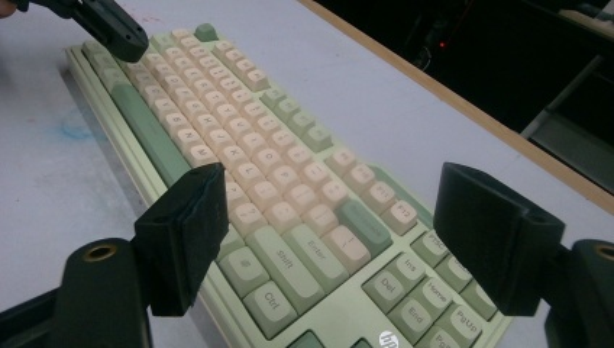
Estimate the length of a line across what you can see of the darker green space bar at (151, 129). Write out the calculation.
Physical size ~ 1.8 cm
Edges: (138, 139), (160, 124)
Size in pixels = sqrt((160 - 138)**2 + (139 - 124)**2) = 27 px
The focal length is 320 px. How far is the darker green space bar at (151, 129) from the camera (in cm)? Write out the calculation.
Distance = focal length * physical size / size in pixels = 320 * 1.8 / 27 = 21.3 cm
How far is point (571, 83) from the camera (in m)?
1.265
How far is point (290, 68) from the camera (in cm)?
38.4
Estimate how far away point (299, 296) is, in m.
0.155
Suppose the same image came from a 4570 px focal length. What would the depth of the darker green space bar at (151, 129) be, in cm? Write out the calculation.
Distance = focal length * physical size / size in pixels = 4570 * 1.8 / 27 = 304.7 cm
